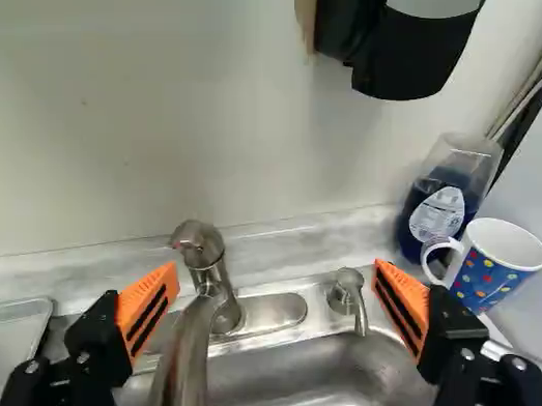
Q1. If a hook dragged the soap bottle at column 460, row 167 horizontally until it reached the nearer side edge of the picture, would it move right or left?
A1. Right

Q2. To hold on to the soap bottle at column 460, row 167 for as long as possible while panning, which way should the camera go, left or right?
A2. Right

